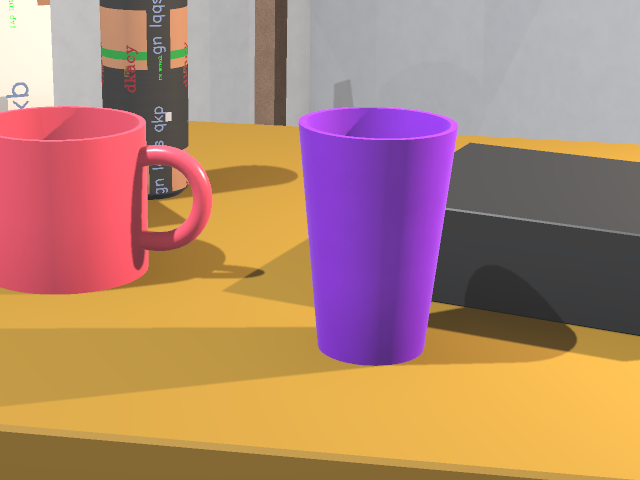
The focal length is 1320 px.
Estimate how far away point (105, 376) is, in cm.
55.2
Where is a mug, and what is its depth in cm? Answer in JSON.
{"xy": [84, 199], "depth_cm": 63.8}
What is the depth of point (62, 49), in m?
3.81
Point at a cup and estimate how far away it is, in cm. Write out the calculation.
Pixel: (374, 226)
Edge pixels: (378, 107), (378, 365)
Apparent size = 365 - 107 = 258 px
True size ≈ 11.6 cm
Distance = focal length * true size / apparent size = 1320 * 11.6 / 258 = 59.3 cm
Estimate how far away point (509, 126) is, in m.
3.88
